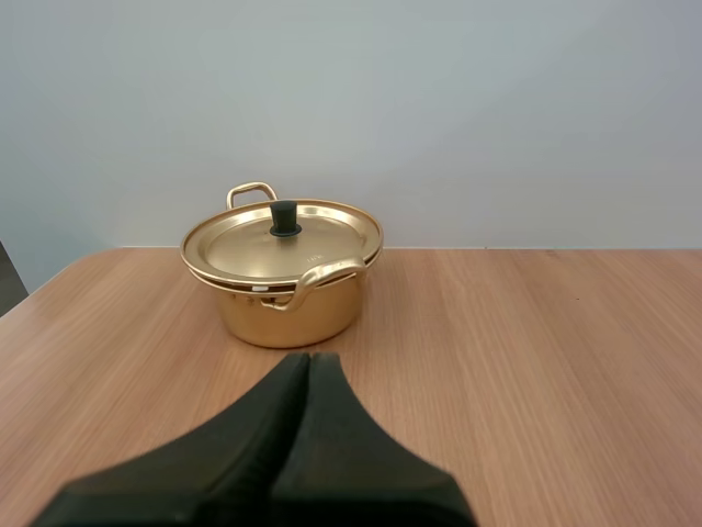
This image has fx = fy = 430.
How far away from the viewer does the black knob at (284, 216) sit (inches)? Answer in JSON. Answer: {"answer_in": 14.0}
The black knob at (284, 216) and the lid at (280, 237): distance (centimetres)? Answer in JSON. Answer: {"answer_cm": 1.8}
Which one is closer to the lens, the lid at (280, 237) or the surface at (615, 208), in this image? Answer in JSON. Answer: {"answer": "lid at (280, 237)"}
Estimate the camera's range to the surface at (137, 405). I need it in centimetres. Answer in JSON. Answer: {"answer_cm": 30.2}
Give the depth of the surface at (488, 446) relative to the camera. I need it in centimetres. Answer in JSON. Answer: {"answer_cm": 26.5}
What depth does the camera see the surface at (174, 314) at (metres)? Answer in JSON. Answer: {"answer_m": 0.398}
